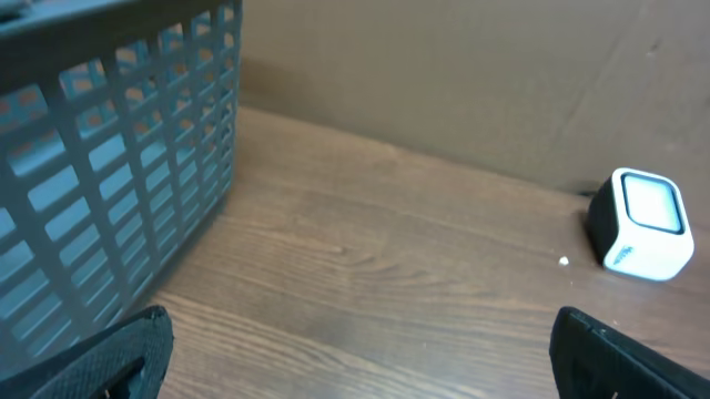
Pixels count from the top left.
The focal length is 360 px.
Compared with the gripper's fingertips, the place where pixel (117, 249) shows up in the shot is higher.
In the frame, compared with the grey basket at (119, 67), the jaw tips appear lower.
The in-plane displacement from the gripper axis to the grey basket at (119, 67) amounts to 13.6 cm to the left and 5.1 cm up.
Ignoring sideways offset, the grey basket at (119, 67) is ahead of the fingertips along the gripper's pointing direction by 14.7 cm.
